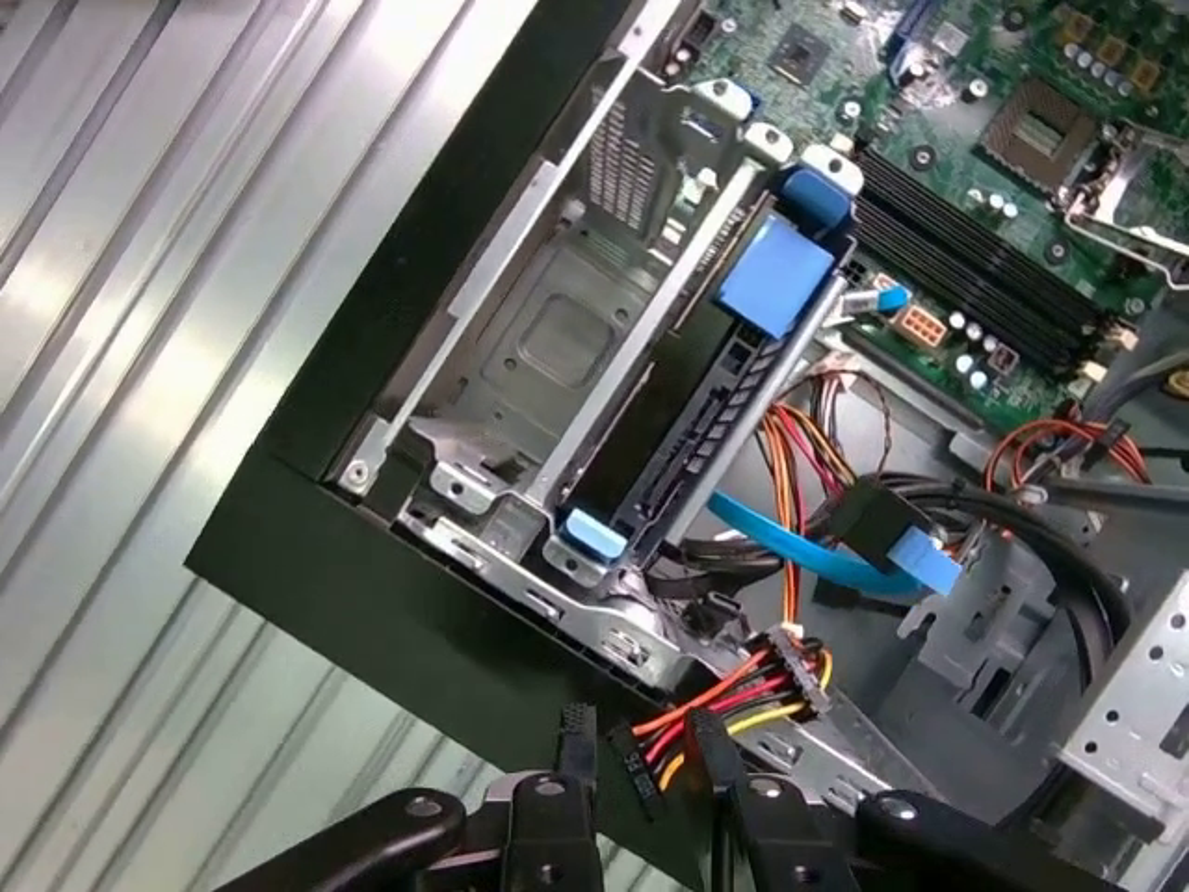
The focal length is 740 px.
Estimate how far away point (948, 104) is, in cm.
33.0
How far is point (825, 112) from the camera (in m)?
0.329
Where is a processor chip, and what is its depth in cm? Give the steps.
Pixel: (1043, 134)
Edge pixels: (1001, 107), (1080, 162)
Size in the image = sqrt((1080 - 1001)^2 + (162 - 107)^2) = 96 px
Physical size: about 4.4 cm
Depth = focal length * physical size / size in the image = 740 * 4.4 / 96 = 33.9 cm
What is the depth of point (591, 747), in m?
0.129
